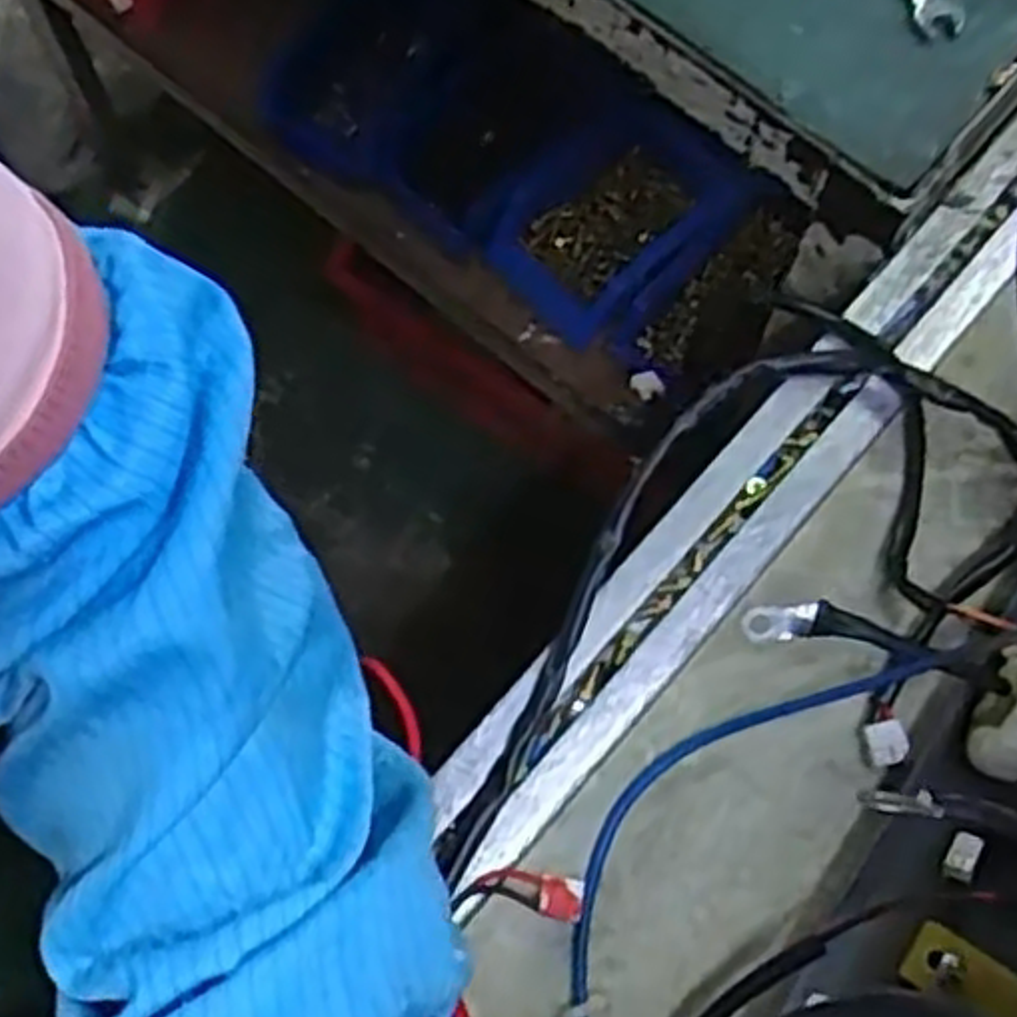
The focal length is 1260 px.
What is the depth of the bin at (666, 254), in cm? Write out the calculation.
Opposite edges: (692, 127), (535, 318)
Actual size ≈ 18.2 cm
Size in the image = √((692 - 535)² + (318 - 127)²) = 247 px
Depth = focal length · actual size / size in the image = 1260 · 18.2 / 247 = 92.8 cm
